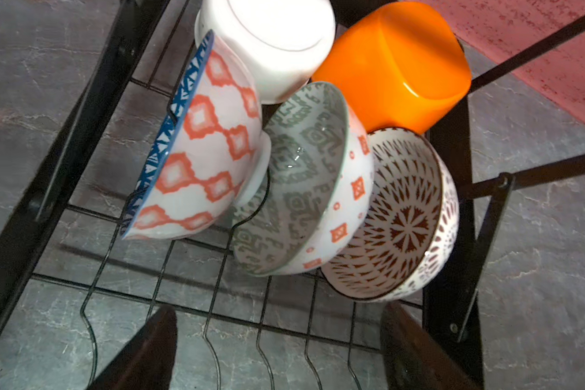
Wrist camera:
- After a top-bottom mirror of this image, would the part of the orange bowl near x=393, y=69 sit in the left or right half? Return JSON.
- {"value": "right"}
- Does the left side of the frame lie nearer to the dish rack near x=40, y=193 than the right side does? Return JSON.
- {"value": "yes"}
- Which direction of camera yaw, right or left, would bring the orange bowl near x=393, y=69 closer to the middle of the image? Return JSON.
- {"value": "right"}
